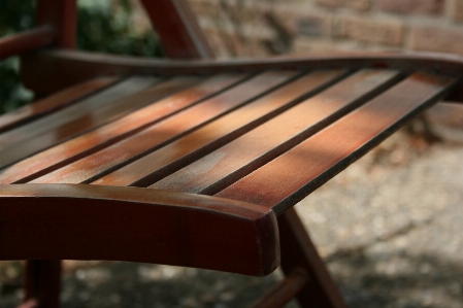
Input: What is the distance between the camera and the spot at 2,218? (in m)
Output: 1.43 meters.
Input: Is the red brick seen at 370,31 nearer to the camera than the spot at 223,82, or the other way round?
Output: The spot at 223,82.
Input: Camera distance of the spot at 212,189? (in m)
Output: 1.46 meters.
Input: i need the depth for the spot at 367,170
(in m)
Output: 3.02 meters.
